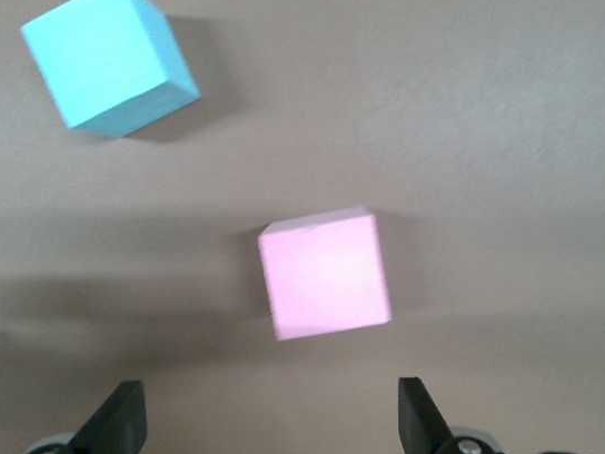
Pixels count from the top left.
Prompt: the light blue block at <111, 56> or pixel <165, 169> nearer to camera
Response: the light blue block at <111, 56>

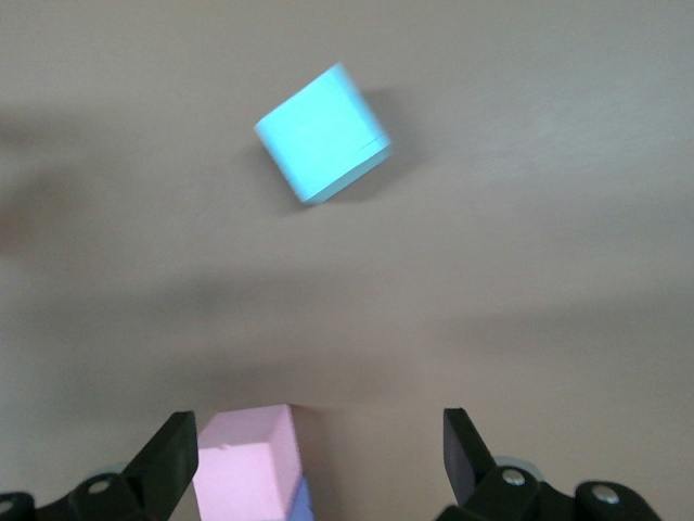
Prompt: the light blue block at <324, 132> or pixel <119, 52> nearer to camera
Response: the light blue block at <324, 132>

